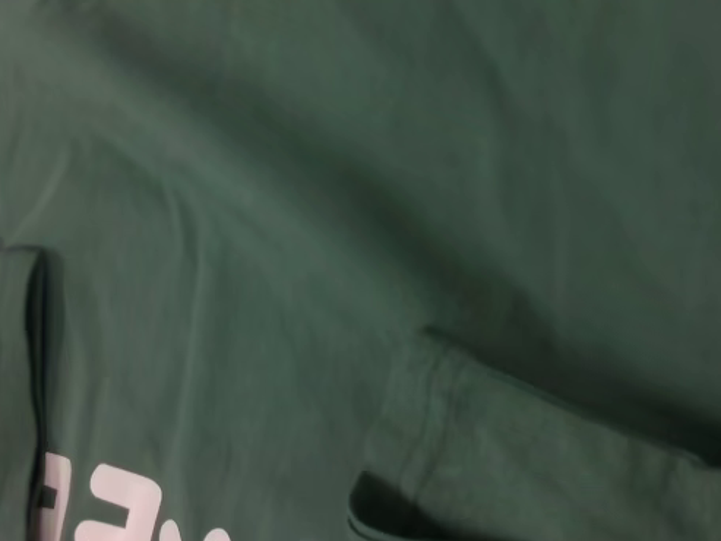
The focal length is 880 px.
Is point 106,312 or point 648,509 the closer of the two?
point 648,509

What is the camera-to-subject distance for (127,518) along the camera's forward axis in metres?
0.31

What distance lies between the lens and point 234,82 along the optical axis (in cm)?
31.5

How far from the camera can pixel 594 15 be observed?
240 millimetres

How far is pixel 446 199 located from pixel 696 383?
8.7 centimetres

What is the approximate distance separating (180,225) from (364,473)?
119 mm

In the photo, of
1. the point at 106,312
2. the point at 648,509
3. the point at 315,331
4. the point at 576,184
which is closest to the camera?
the point at 648,509

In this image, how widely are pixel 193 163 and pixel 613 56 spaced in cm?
15.4

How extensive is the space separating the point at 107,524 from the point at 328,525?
0.10m

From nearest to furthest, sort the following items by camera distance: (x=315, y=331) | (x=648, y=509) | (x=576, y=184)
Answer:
(x=648, y=509) → (x=576, y=184) → (x=315, y=331)

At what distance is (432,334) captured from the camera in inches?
9.85

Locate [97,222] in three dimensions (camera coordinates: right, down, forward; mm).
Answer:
(-101, -18, 347)

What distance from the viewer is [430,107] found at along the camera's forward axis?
266 millimetres

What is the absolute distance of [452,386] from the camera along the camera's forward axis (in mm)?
242

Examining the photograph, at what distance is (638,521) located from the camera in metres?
0.20

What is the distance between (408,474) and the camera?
0.24 m

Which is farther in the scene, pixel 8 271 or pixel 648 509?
pixel 8 271

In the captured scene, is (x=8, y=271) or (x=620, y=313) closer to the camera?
(x=620, y=313)

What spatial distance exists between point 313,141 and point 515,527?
0.453 feet

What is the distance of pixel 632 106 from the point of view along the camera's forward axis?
9.03 inches

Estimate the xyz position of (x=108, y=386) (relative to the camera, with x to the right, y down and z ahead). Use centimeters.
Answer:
(-9.1, 4.2, 32.7)

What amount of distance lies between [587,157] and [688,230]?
0.03 metres

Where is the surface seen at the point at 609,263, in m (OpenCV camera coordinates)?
(0.064, -0.002, 0.226)
